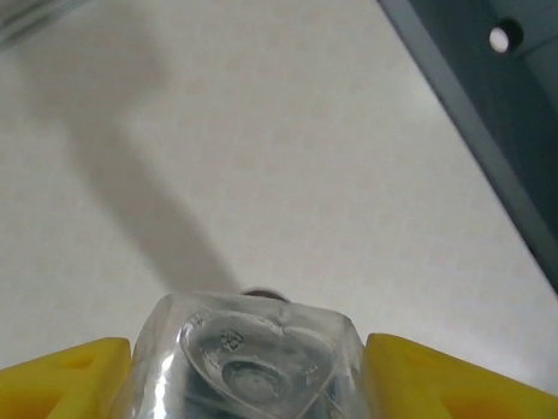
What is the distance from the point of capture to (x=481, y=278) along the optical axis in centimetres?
79.3

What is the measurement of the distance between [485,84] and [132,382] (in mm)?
3324

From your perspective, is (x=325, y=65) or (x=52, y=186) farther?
(x=325, y=65)

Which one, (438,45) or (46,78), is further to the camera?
(438,45)

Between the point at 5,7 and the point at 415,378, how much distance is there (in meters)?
0.754

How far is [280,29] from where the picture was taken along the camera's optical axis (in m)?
0.743

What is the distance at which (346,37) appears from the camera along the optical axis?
76.4 centimetres

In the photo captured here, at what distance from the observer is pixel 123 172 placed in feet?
2.256

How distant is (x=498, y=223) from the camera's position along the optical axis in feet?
2.636

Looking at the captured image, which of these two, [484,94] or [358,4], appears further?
[484,94]

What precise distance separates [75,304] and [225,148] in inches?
12.67

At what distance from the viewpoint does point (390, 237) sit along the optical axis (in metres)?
0.765

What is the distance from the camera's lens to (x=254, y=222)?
723 mm

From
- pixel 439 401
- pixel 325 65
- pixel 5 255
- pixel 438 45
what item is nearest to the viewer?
pixel 439 401

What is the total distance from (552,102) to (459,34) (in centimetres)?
73.3

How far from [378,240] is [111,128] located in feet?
1.467

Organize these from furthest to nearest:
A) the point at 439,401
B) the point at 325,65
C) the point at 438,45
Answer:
the point at 438,45, the point at 325,65, the point at 439,401

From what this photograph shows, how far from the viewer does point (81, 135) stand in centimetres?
67.8

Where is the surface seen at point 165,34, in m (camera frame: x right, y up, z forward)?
(-0.174, 0.267, 0.706)

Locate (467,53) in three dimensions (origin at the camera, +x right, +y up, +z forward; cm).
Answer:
(116.0, 96.4, 301.7)

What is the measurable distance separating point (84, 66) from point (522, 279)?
0.775m

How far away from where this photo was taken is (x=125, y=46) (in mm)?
694

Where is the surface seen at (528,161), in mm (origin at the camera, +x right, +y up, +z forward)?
(1554, 296, 3070)
